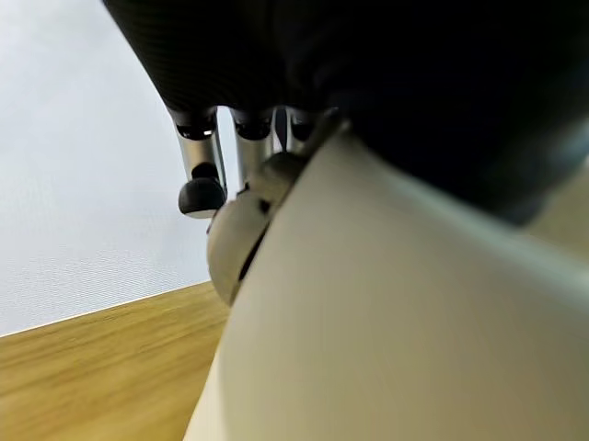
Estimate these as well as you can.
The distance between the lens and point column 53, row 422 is 9.5 centimetres.
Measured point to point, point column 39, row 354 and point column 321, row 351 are 11.3 centimetres apart.
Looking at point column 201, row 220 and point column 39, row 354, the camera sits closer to point column 39, row 354.
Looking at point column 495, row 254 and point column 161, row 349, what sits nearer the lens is point column 495, row 254.
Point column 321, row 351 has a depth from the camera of 5.8 centimetres.
